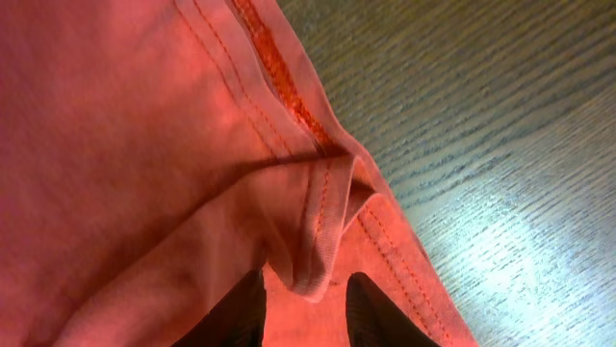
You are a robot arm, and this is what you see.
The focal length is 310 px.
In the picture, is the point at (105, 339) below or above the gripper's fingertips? Below.
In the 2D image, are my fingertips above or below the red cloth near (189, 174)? Below.
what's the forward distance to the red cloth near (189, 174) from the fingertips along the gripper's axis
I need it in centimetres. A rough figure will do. 4 cm.
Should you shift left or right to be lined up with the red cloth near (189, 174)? Left.
